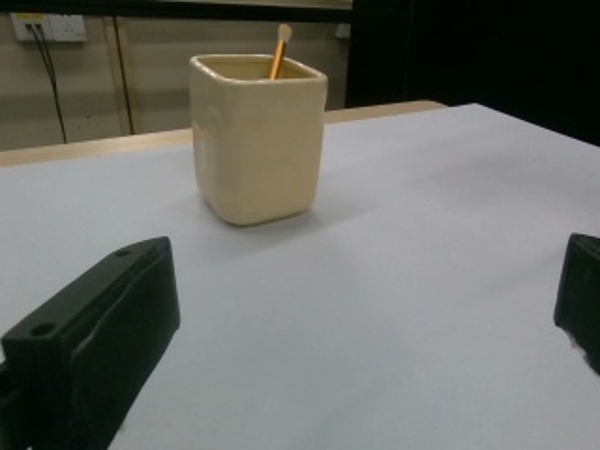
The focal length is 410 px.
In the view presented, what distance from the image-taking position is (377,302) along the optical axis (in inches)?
9.92

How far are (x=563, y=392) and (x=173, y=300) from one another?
0.692 ft

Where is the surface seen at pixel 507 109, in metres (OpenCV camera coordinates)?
(0.606, -0.337, 1.145)

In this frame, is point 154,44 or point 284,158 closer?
point 284,158

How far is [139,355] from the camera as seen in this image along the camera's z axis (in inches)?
2.99

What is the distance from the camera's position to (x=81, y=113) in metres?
1.336

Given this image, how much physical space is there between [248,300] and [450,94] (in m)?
1.310

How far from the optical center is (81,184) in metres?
0.354

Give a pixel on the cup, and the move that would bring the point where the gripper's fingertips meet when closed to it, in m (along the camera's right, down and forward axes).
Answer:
[257, 135], offset (-0.045, -0.066, 0.159)

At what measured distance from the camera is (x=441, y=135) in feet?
1.751

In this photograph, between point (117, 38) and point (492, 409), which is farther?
point (117, 38)

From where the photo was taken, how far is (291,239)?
0.306 metres

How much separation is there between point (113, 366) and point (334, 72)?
6.303ft

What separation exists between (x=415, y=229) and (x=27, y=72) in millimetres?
1296

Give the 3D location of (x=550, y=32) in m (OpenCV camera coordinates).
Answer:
(0.630, -0.484, 0.976)

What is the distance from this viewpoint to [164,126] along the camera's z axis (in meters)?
1.522

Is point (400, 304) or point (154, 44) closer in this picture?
point (400, 304)

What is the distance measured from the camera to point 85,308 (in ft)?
0.208
